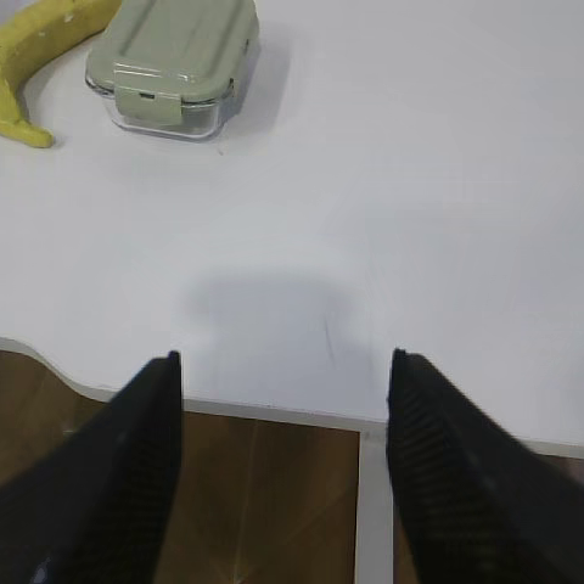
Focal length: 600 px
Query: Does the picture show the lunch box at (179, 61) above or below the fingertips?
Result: The lunch box at (179, 61) appears above the fingertips in the picture.
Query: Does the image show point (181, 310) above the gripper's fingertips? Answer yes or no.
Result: Yes.
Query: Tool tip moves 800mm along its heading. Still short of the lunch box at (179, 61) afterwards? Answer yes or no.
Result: No
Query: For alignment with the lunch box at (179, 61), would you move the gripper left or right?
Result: From the hand's current position, the lunch box at (179, 61) is to the left.
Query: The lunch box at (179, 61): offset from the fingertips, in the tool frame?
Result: In the end effector's own frame, reaching the lunch box at (179, 61) takes a move of 68mm to the left, 32mm up and 355mm forward.
